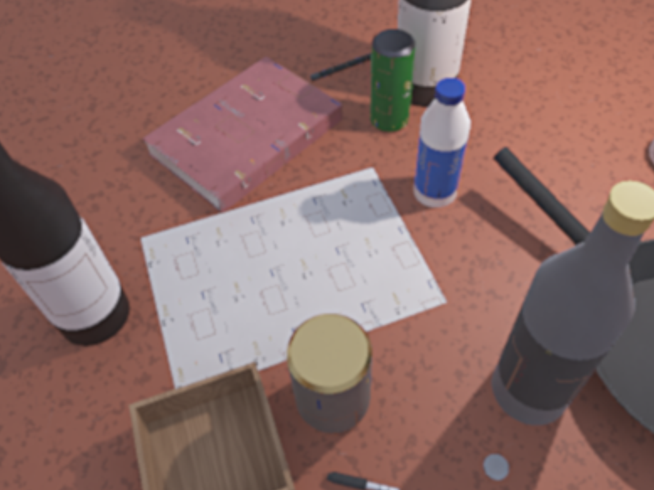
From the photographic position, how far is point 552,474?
0.58 m

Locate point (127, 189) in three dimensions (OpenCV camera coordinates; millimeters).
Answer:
(-251, -71, 797)

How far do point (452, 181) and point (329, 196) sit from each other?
15.3 centimetres

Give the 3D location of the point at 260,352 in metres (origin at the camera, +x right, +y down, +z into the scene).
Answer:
(-0.069, 0.111, 0.664)

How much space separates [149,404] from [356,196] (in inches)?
13.45

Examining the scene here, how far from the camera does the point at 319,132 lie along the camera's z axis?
828 mm

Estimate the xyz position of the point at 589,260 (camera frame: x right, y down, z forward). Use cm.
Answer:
(17.9, 1.0, 42.5)

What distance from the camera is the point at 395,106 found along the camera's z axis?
0.79 meters

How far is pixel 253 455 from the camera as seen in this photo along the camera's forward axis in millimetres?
602

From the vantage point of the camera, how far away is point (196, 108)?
0.83 metres

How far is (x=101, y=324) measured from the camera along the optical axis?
654mm

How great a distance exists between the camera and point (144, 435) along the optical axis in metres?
0.59

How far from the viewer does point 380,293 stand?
69.7 cm

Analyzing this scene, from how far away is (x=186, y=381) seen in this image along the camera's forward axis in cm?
65.0
